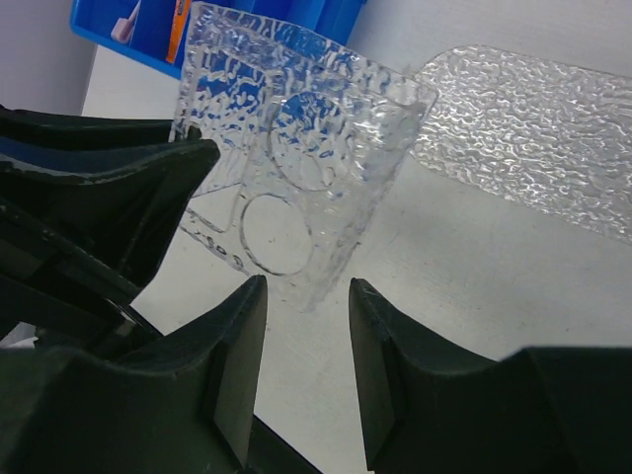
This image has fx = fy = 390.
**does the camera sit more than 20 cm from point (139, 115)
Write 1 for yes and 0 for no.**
1

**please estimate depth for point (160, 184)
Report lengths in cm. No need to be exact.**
It's about 16 cm away.

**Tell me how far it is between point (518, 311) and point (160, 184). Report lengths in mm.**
Just about 322 mm.

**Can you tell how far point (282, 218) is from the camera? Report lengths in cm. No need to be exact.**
17 cm.

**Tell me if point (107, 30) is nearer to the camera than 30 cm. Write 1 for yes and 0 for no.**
0

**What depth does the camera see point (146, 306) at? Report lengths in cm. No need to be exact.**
58 cm.

